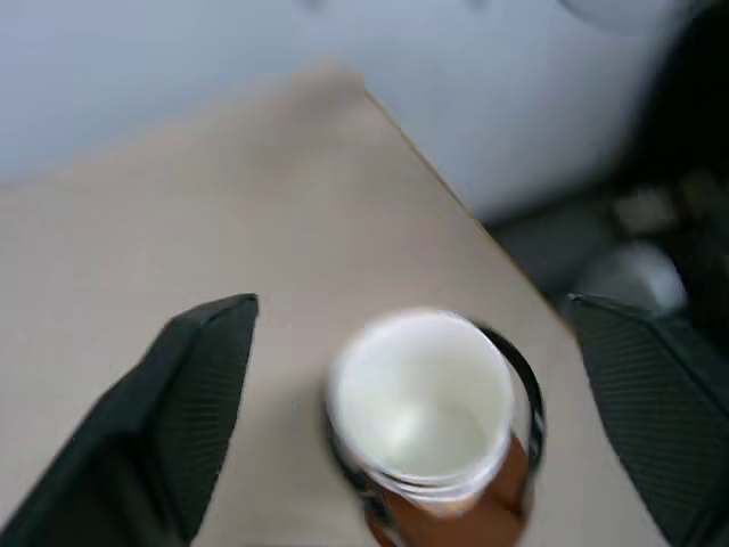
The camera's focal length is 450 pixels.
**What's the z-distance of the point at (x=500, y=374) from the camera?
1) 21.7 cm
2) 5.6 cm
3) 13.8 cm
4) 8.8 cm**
1

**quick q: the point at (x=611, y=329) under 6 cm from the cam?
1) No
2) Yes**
1

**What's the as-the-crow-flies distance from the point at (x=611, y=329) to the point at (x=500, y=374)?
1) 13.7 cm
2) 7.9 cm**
1

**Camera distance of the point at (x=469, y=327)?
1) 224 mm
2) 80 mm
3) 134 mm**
1

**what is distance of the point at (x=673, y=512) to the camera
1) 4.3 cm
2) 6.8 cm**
2

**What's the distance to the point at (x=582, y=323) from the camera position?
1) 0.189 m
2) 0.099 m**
2

